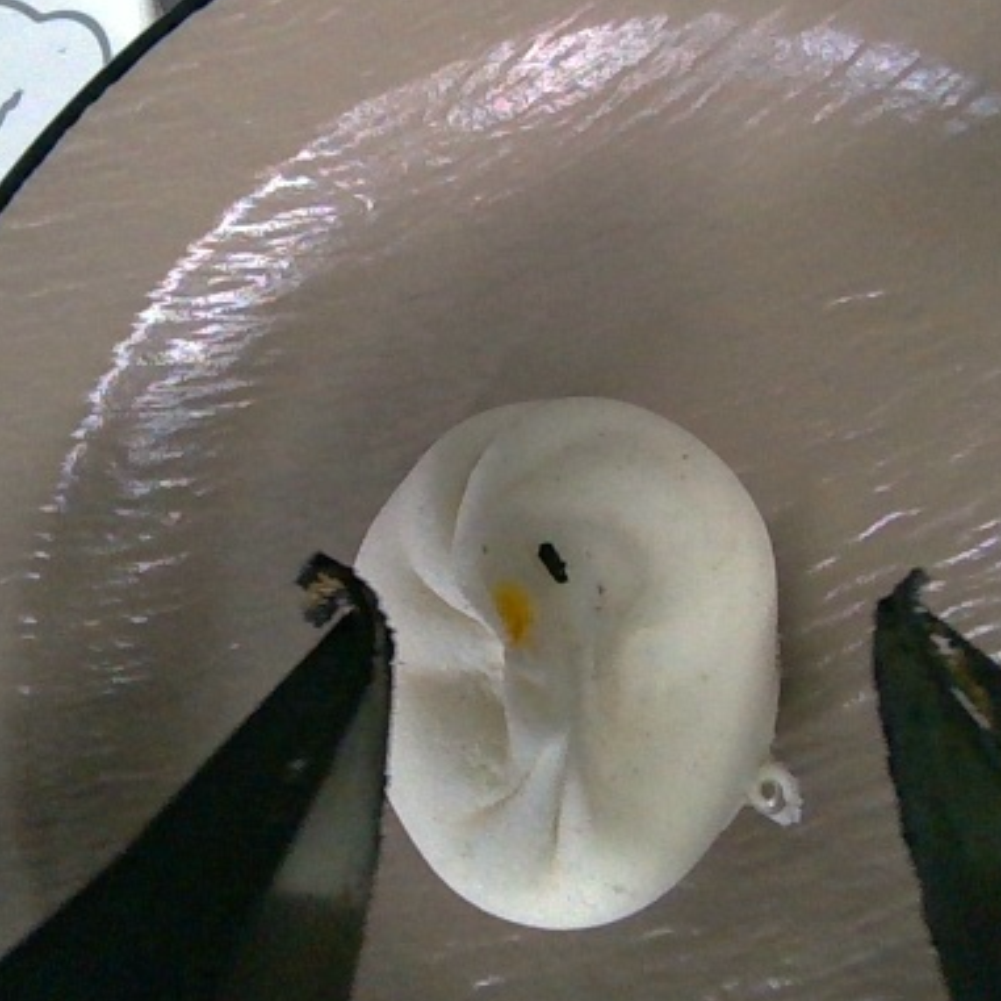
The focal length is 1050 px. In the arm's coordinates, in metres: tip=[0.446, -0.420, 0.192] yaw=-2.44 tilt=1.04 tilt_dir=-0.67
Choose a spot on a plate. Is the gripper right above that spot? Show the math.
Plate: pixel (915, 153)
Spot straight below the gripper: (641, 658)
Offset right in the image ≈ 0.038 m
Offset up in the image ≈ 0.066 m
Image right, in the arm's axes = (cos(yaw), sin(yaw)) = (cos(-2.44), sin(-2.44)) = (-0.764, -0.645)
Image up, in the arm's axes = (-sin(yaw), cos(yaw)) = (0.645, -0.764)
Move = offset right · image right + offset up · image up = 0.038 · (-0.764, -0.645) + 0.066 · (0.645, -0.764) = (0.014, -0.075) m
New position = tip + move = (0.446, -0.420) + (0.014, -0.075) = (0.460, -0.495) m
Distance to move = √(0.014² + (-0.075)²) = 0.076 m
Lined up (within 0.02 m)? 0.076 ≥ 0.02, so no
